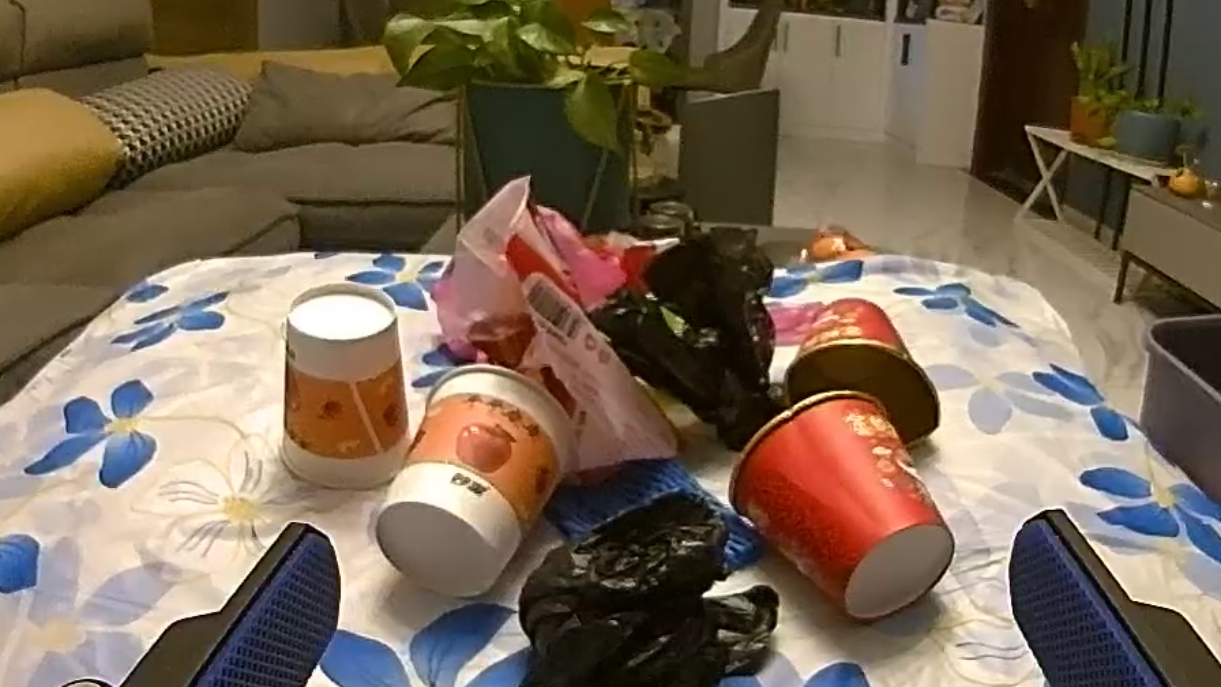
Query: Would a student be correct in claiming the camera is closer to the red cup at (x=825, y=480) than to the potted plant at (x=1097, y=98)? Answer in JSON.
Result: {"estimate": "yes"}
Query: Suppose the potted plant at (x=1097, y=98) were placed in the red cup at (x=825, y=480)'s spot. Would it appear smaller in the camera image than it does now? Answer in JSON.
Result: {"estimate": "no"}
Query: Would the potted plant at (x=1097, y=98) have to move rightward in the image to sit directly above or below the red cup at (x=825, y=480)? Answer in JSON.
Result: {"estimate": "no"}
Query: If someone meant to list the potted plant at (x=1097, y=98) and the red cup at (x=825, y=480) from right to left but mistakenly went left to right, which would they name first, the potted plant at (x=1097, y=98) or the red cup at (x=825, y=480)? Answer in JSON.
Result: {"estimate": "the red cup"}
